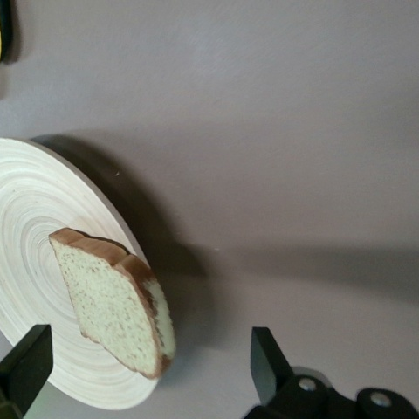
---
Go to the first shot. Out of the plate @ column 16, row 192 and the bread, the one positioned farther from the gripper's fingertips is the plate.
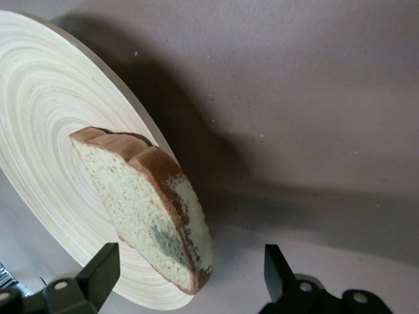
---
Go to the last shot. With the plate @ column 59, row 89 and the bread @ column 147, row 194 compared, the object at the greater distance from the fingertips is the plate.
